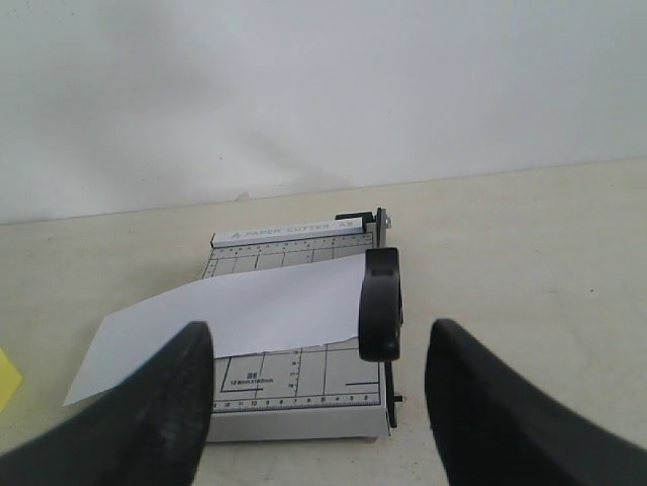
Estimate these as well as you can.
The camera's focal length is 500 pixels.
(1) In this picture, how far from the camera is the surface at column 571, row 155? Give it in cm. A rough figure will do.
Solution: 61 cm, roughly.
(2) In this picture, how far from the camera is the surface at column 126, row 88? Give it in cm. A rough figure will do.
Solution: 61 cm, roughly.
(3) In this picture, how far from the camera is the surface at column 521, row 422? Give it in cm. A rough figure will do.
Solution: 8 cm, roughly.
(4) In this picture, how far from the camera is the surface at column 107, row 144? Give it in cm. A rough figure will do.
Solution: 66 cm, roughly.
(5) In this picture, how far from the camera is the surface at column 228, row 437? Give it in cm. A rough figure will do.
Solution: 37 cm, roughly.
